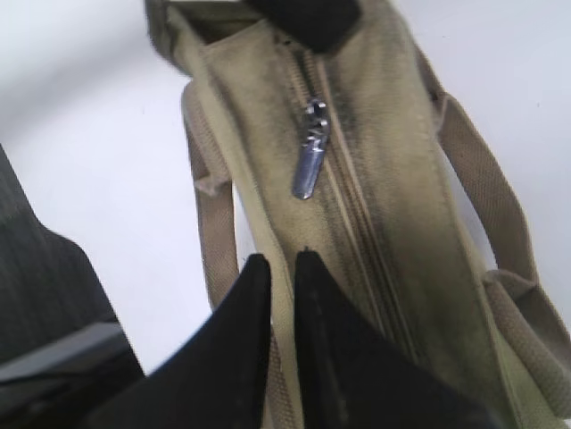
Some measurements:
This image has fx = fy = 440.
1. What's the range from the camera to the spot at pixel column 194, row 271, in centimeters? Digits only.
37
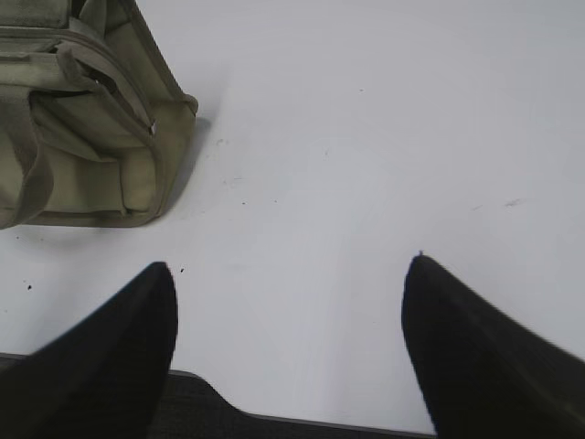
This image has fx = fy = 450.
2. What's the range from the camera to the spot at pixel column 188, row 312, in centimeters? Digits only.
37
